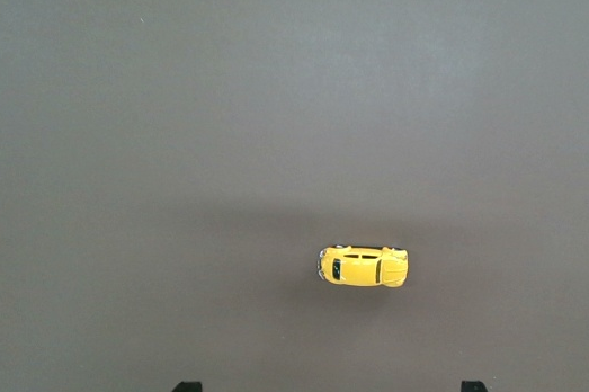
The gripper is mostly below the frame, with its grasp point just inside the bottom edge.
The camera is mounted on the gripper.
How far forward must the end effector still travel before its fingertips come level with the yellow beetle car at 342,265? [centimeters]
35.5

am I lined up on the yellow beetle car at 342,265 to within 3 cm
yes

